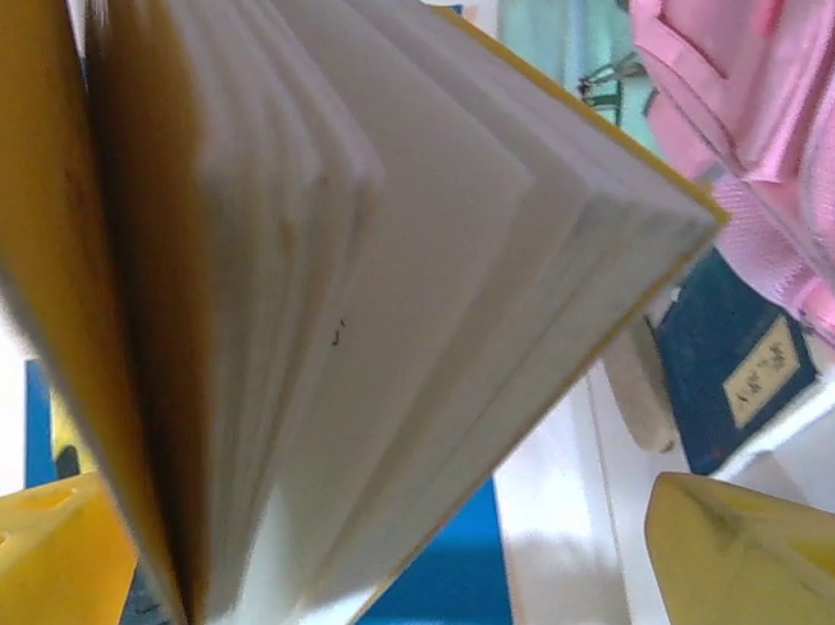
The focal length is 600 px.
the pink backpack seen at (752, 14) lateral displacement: 14.7 cm right
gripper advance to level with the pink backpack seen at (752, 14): 19.9 cm
